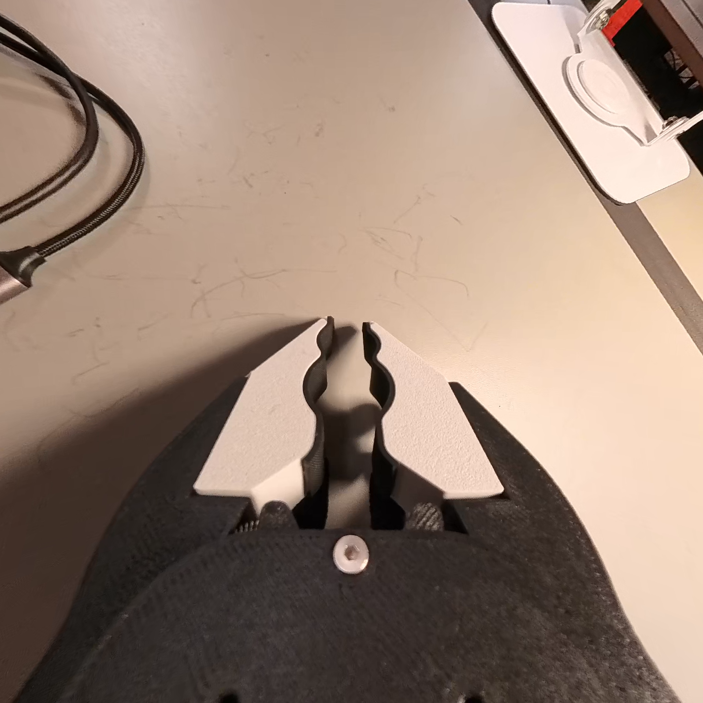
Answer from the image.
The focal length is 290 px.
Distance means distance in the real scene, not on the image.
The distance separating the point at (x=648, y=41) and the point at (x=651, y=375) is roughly 159.6 centimetres.
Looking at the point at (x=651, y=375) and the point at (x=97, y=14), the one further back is the point at (x=651, y=375).
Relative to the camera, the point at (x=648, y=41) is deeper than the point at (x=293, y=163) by 85.7 centimetres.
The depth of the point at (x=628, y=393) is 20.6 centimetres.
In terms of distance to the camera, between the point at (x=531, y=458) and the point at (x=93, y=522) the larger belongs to the point at (x=93, y=522).
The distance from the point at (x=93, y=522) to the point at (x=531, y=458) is 14.9 centimetres.
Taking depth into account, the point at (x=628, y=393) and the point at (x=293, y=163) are 27.0 centimetres apart.
